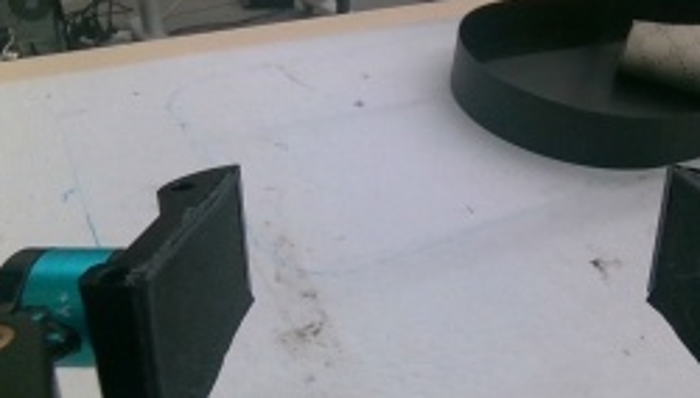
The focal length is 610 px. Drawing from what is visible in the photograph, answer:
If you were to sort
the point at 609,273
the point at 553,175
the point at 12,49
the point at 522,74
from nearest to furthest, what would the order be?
the point at 609,273 → the point at 553,175 → the point at 522,74 → the point at 12,49

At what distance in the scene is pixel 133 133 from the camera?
318mm

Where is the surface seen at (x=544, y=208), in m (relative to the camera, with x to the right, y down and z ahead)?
(0.091, 0.005, 0.276)

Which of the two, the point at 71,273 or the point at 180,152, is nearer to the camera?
the point at 71,273

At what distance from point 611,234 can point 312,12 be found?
6.675 feet

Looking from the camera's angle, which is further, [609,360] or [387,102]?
[387,102]

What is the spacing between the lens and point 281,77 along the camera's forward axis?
37.7cm

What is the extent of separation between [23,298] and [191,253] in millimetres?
21

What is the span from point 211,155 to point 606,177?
19.8 cm

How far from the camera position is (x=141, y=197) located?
273mm

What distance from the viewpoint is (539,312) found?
0.734 feet

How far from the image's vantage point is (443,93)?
36.9 centimetres

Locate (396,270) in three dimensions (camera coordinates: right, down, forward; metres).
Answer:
(0.019, 0.028, 0.240)

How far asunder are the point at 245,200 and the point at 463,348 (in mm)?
119

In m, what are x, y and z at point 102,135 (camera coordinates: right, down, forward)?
(-0.123, -0.031, 0.313)

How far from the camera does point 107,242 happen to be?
0.817 ft

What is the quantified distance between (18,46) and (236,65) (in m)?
1.29

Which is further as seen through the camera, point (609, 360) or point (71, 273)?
point (609, 360)

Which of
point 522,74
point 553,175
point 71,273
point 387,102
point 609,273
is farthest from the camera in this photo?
point 522,74

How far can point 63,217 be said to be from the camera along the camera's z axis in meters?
0.26

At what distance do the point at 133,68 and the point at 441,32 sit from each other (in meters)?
0.22

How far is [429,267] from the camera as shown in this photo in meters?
0.24

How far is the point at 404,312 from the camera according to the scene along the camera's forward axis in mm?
222
